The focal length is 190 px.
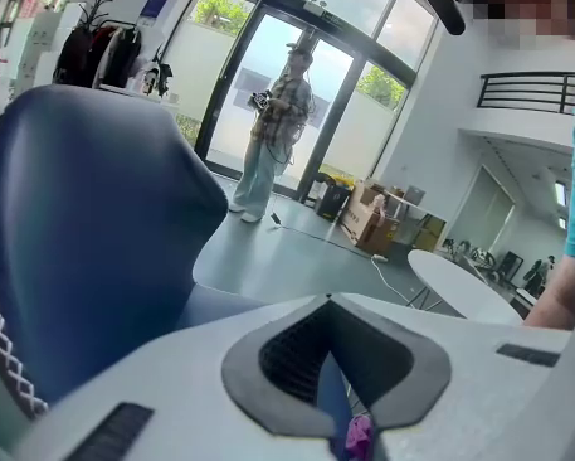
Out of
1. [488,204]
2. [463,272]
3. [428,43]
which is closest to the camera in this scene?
[463,272]

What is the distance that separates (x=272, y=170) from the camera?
171.5 centimetres

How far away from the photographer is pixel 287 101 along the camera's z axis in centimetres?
139.1

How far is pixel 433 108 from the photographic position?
2049mm

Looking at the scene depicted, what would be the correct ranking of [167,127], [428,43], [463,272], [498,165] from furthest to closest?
[498,165], [428,43], [463,272], [167,127]

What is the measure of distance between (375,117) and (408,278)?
7.978 feet

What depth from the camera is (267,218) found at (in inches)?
83.05

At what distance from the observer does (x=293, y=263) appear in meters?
1.593

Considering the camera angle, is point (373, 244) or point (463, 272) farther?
point (373, 244)

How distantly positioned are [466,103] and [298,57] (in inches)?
126.32

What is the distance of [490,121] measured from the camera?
1600 millimetres

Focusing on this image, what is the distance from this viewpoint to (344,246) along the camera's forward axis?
2.178 m

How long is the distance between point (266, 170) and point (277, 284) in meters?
0.997

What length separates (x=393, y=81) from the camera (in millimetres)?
2118

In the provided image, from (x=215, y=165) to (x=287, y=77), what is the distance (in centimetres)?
165.6

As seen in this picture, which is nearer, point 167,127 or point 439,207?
point 167,127

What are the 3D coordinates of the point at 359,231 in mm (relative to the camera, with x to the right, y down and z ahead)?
(880, 22, 2233)

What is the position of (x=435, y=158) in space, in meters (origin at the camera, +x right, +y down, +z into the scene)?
(2.522, -1.192, 2.454)

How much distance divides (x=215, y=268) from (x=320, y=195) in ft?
6.283

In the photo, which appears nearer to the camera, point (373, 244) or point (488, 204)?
point (373, 244)

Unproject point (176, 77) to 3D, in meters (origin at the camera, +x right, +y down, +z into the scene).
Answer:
(-1.639, -1.994, 1.988)

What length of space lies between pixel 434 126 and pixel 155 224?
360.2 centimetres

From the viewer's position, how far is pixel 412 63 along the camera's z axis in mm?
1944
